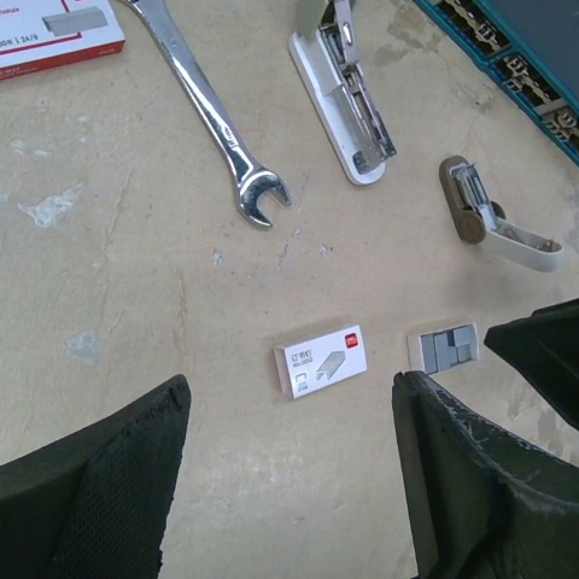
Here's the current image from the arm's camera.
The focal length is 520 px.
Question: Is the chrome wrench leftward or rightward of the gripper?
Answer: left

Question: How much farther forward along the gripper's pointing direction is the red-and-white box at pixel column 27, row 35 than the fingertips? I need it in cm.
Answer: 16.7

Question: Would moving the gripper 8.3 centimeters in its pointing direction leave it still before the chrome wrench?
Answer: Yes

